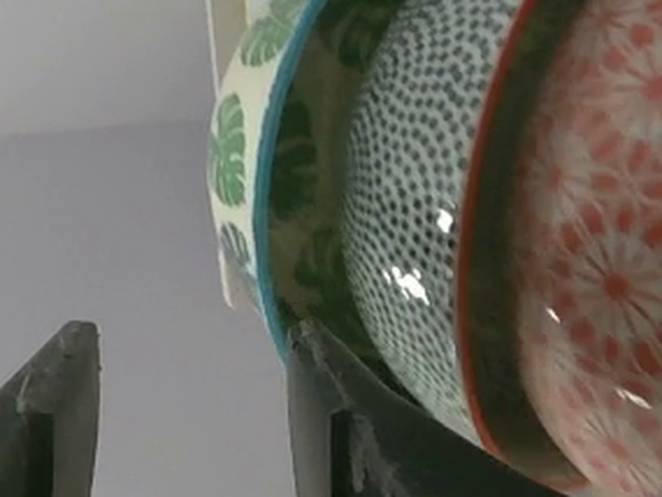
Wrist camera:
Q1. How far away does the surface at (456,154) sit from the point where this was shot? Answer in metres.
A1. It's 0.140m away.

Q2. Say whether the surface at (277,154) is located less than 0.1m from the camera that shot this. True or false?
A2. False

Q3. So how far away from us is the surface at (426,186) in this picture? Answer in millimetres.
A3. Close to 145mm.

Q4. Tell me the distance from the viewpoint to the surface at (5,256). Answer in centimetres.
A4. Estimated at 69.1cm.

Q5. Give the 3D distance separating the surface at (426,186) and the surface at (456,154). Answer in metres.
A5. Somewhere around 0.008m.

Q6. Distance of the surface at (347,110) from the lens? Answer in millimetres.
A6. Approximately 165mm.

